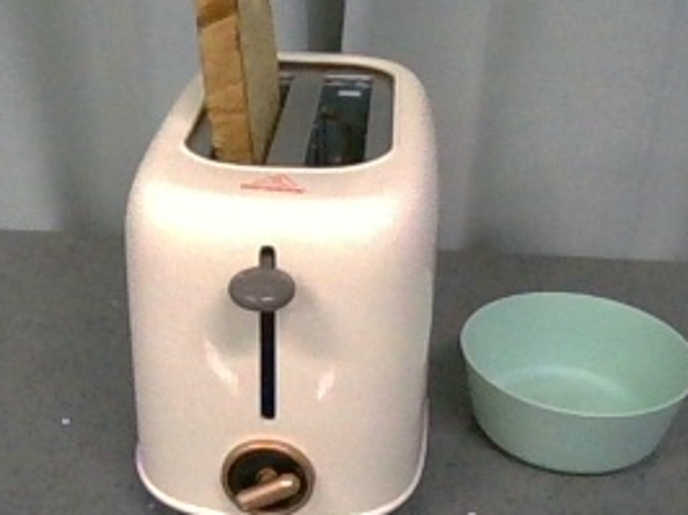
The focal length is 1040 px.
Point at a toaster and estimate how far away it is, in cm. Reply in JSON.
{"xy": [278, 275], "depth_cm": 37.7}
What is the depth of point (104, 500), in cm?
49.0
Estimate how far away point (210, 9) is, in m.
0.420
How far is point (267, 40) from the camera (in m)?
0.493
